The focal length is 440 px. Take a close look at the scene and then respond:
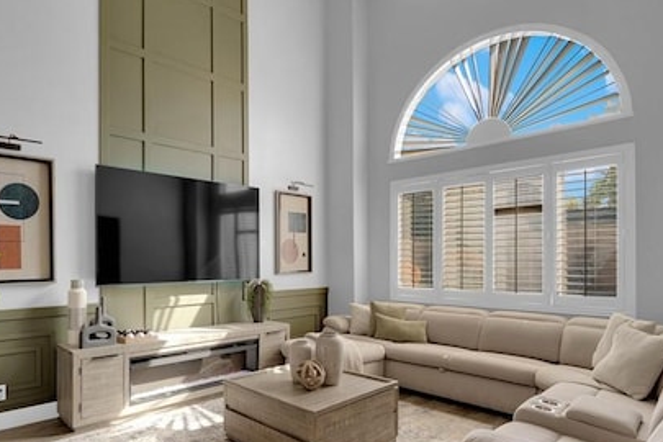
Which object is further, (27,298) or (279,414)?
(27,298)

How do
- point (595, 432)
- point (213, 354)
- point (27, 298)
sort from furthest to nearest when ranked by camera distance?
point (213, 354)
point (27, 298)
point (595, 432)

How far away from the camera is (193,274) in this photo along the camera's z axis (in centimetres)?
420

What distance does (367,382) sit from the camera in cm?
298

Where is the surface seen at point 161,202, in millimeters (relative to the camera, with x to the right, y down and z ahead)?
(-1602, -173, 3996)

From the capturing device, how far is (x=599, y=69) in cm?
460

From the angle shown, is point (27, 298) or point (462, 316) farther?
point (462, 316)

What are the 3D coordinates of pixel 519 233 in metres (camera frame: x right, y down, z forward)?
(1.84, 0.15, 4.78)

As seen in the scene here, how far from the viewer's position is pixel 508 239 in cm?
484

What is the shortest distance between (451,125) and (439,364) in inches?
108

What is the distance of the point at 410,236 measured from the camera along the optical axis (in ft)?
18.1

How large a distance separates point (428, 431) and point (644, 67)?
3.54 metres

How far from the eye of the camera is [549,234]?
15.1 ft

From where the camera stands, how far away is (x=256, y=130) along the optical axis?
201 inches

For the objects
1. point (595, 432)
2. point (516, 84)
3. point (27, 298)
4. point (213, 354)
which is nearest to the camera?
point (595, 432)

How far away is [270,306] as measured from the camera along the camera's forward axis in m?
4.86

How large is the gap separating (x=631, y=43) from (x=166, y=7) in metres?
4.19

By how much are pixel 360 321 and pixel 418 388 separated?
1.02 meters

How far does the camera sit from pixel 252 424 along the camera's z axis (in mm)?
2693

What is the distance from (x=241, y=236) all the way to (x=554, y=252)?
307cm

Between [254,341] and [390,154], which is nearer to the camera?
[254,341]

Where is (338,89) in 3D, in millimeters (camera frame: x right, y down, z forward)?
(39, -1661, 5947)

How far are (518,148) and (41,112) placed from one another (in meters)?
4.42
